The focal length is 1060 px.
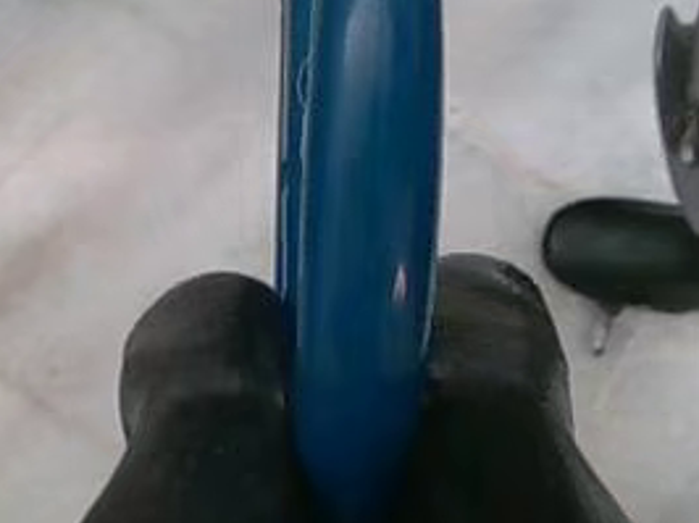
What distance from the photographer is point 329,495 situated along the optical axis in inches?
2.77

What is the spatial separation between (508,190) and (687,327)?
0.474 feet

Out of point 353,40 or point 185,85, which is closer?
point 353,40

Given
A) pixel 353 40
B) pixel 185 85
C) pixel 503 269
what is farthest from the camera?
pixel 185 85

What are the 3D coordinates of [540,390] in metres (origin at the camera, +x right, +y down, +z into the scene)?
(0.013, 0.009, 0.077)

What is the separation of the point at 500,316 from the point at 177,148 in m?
0.660

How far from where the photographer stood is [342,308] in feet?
0.230

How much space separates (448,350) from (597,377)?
641 millimetres

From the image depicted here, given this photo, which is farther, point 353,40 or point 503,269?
point 503,269

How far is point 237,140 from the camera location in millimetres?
728

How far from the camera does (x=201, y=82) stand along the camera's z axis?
73.7cm

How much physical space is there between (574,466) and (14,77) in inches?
28.87

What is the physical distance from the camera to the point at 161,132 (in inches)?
28.76

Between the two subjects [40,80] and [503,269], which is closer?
[503,269]

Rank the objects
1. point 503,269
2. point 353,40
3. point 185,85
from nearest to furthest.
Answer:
1. point 353,40
2. point 503,269
3. point 185,85

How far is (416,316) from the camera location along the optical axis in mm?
71

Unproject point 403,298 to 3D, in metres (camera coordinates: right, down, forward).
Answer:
(0.003, 0.003, 0.070)

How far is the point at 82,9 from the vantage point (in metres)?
0.748

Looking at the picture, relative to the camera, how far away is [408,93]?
2.79 inches

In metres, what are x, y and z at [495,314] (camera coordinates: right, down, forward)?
(0.012, 0.004, 0.087)

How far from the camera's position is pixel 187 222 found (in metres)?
0.722
